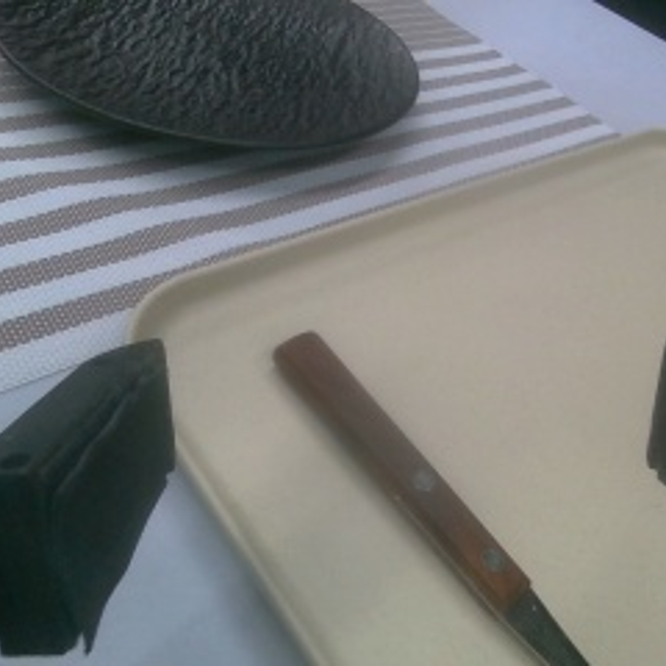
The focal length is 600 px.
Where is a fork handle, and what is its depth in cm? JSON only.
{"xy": [389, 473], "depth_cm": 17.1}
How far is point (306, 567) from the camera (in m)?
0.15
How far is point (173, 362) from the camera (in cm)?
18.7
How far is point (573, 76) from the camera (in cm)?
44.0
